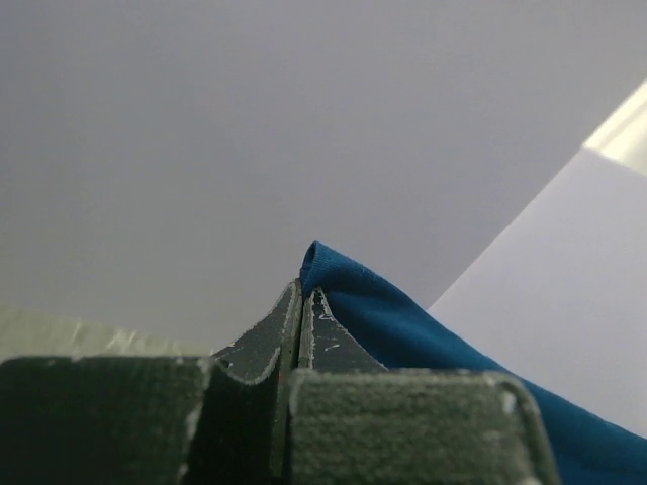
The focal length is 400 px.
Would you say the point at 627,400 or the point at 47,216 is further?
the point at 627,400

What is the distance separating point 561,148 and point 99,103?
94.1cm

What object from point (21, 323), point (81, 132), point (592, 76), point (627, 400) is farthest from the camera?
point (592, 76)

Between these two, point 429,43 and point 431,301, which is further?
point 431,301

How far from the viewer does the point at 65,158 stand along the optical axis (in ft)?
1.91

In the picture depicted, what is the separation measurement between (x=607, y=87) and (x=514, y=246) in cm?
39.7

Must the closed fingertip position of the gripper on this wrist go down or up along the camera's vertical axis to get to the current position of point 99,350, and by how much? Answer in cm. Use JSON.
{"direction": "down", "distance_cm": 17.6}

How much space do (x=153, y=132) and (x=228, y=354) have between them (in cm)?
60.2

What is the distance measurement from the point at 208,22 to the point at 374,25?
0.25 metres

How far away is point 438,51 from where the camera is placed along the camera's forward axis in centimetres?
66.7

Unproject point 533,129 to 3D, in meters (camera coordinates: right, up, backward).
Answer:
(0.455, 0.248, -0.844)

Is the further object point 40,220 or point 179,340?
point 179,340

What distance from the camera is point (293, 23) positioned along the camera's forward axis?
571 millimetres

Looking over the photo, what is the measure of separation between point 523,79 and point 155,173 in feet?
2.31

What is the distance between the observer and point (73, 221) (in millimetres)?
642

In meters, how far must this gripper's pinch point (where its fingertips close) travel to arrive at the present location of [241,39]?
0.53

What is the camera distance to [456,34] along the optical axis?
0.66 metres

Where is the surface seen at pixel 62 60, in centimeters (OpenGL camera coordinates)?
(-34.0, 24.2, -51.1)

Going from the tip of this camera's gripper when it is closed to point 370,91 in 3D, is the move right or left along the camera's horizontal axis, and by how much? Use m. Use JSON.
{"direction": "right", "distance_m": 0.088}

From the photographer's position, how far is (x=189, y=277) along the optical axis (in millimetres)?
782

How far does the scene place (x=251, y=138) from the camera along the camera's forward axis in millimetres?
654

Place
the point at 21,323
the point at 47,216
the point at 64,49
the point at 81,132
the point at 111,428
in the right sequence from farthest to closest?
1. the point at 21,323
2. the point at 47,216
3. the point at 81,132
4. the point at 64,49
5. the point at 111,428

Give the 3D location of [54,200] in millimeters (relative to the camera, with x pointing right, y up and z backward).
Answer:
(-420, 70, -613)

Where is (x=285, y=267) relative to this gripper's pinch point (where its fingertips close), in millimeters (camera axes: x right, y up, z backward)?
(-72, -30, -697)

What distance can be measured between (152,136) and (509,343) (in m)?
0.86

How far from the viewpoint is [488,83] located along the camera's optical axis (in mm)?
738

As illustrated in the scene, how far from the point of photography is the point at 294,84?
24.53 inches
